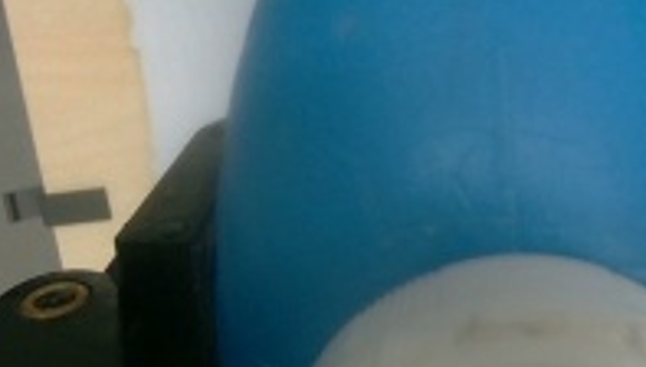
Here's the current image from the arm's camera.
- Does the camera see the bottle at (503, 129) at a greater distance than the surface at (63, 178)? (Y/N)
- N
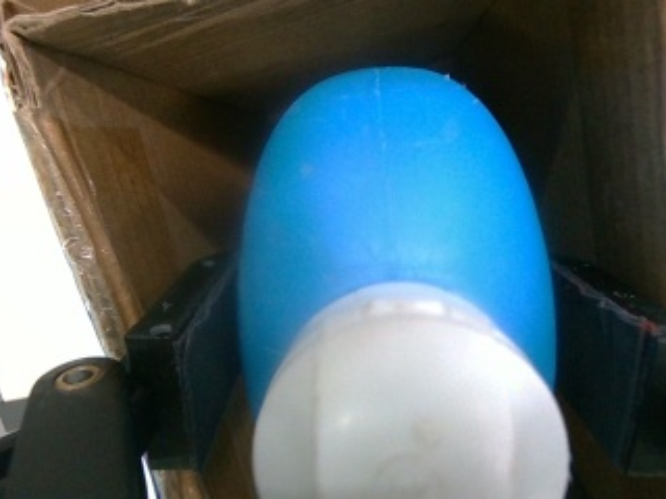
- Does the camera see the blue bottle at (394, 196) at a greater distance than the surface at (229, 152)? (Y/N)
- N
